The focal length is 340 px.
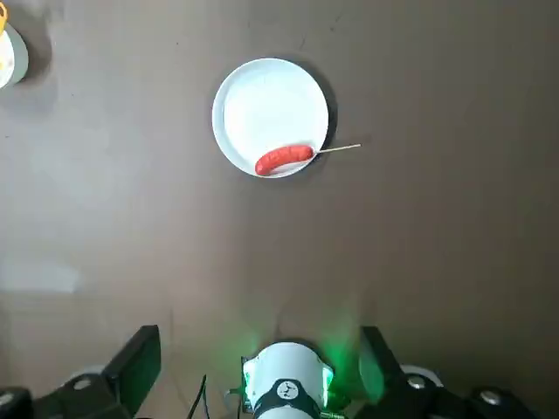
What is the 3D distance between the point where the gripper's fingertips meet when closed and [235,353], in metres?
0.609

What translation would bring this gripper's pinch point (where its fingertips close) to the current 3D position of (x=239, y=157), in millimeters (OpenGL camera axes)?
(-60, 144, -411)

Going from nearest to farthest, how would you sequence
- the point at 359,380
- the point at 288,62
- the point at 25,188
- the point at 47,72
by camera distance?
the point at 288,62 → the point at 47,72 → the point at 25,188 → the point at 359,380

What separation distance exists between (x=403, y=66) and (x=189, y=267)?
0.508 meters

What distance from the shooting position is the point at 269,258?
24.90 inches

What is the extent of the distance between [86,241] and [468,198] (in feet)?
2.297

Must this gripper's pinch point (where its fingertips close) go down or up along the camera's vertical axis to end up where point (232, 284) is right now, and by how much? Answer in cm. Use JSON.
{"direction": "down", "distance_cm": 8.7}

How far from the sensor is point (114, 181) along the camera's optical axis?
598 mm

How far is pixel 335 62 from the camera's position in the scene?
51.9 cm

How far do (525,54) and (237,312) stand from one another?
653mm

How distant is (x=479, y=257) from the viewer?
2.007ft

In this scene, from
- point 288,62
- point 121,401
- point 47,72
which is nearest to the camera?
point 121,401

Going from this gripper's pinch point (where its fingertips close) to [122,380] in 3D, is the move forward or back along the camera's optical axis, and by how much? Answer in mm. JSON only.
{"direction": "back", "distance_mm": 49}

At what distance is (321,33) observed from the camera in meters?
0.507

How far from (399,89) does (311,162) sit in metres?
0.179

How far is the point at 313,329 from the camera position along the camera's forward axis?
2.225 ft

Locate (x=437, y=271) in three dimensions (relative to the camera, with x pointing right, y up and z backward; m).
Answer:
(0.290, -0.112, -0.624)

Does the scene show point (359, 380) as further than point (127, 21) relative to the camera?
Yes

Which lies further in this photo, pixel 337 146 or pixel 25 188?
pixel 25 188

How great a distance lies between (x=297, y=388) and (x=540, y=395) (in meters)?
0.531

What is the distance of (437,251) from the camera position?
2.008ft

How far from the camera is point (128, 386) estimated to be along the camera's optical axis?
0.361 feet

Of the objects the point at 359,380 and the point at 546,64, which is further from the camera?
the point at 359,380

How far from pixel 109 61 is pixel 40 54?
111 mm

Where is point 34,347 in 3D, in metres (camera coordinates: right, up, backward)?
(-0.532, -0.296, -0.726)

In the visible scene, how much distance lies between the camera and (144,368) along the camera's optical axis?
0.123m

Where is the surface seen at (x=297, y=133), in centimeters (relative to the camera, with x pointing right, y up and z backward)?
(2.7, 12.6, -55.2)
